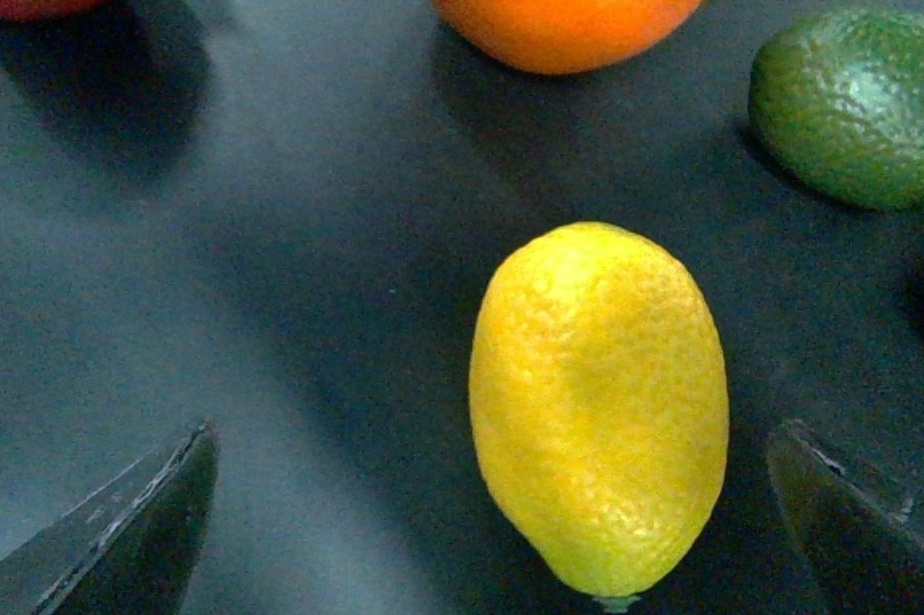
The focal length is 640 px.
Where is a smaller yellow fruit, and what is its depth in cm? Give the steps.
Location: (598, 386)
Edge pixels: (598, 224), (598, 596)
Apparent size = 596 - 224 = 372 px
Actual size ≈ 8.0 cm
Depth = focal length × actual size / apparent size = 640 × 8.0 / 372 = 13.8 cm
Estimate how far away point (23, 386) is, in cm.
16.0
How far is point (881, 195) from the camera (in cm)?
19.4
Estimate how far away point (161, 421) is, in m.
0.162
